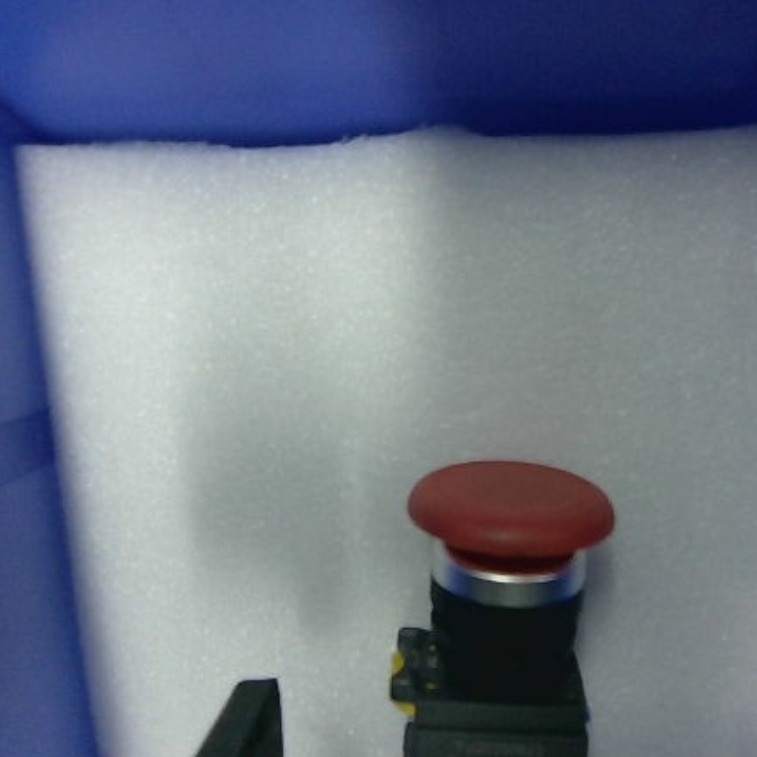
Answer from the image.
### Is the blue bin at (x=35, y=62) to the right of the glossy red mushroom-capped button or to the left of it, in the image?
left

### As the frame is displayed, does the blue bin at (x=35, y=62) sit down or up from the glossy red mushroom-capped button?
up

